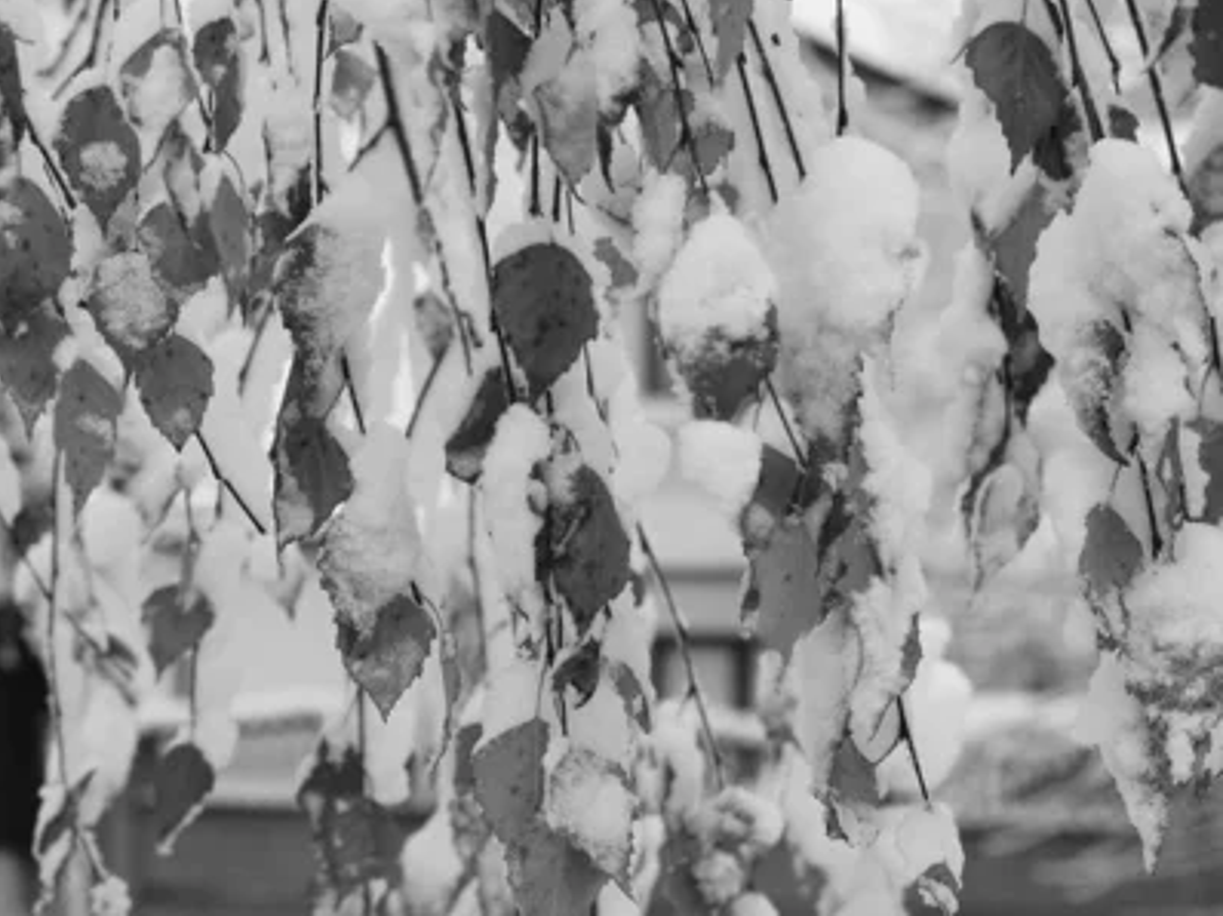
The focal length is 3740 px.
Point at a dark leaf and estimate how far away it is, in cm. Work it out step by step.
Pixel: (1018, 84)
Endpoints: (997, 23), (1037, 146)
Apparent span = √((1037 - 997)² + (146 - 23)²) = 129 px
Real span ≈ 4.8 cm
Distance = focal length × real span / apparent span = 3740 × 4.8 / 129 = 139.2 cm
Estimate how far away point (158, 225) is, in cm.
145.1
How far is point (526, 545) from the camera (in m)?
1.344
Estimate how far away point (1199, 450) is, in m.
1.402
